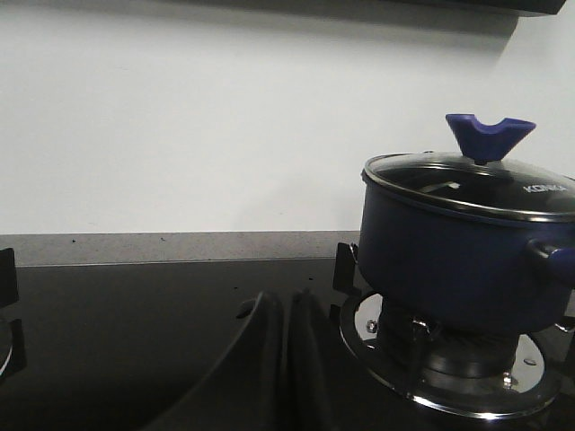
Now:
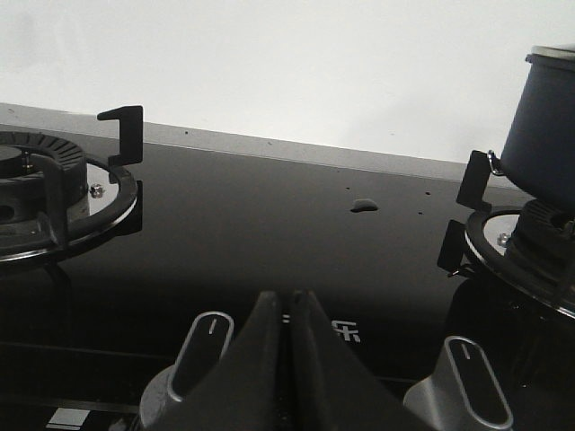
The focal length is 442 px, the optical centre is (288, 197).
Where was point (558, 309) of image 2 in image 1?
[411, 397]
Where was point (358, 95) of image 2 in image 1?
[243, 183]
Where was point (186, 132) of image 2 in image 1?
[73, 240]
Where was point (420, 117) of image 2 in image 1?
[302, 195]
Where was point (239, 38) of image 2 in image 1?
[118, 144]
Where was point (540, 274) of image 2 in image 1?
[399, 363]
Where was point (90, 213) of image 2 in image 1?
out of view
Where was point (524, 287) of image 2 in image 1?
[385, 380]
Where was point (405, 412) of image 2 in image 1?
on the gripper
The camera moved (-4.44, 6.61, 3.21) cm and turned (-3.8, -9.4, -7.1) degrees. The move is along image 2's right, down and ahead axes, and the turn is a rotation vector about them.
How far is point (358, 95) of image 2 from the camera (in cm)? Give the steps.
In image 1: (243, 183)
Lens distortion: small
Corrected for the turn = (243, 183) rotated by (3.8, 9.4, 7.1) degrees = (319, 153)
Shift in y = 153 - 95 = 58 px
Pixels from centre = 153 - 197 = -44 px
Depth = (focal length * move down - pixels from centre * move ahead) / shift = (442 * 6.61 - (-44) * 3.21) / 58 = (2921.62 - (-141.24)) / 58 = 3062.86 / 58 = 52.8 cm
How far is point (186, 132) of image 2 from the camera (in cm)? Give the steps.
In image 1: (73, 240)
Lens distortion: small
Corrected for the turn = (73, 240) rotated by (3.8, 9.4, 7.1) degrees = (155, 188)
Shift in y = 188 - 132 = 56 px
Pixels from centre = 188 - 197 = -9 px
Depth = (focal length * move down - pixels from centre * move ahead) / shift = (442 * 6.61 - (-9) * 3.21) / 56 = (2921.62 - (-28.89)) / 56 = 2950.51 / 56 = 52.7 cm
